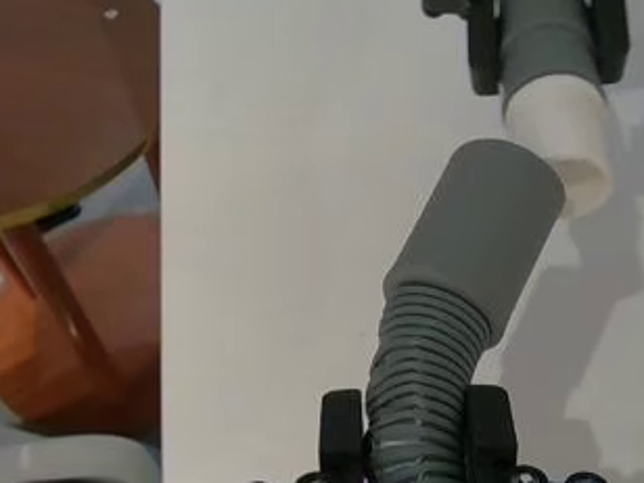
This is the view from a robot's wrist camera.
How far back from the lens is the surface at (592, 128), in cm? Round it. about 19 cm
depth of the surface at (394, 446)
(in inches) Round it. about 6 in
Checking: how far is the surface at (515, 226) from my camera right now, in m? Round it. about 0.17 m
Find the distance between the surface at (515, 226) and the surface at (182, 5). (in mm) about 270 mm
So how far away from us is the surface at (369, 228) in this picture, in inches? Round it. about 12 in
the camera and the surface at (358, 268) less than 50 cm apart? yes
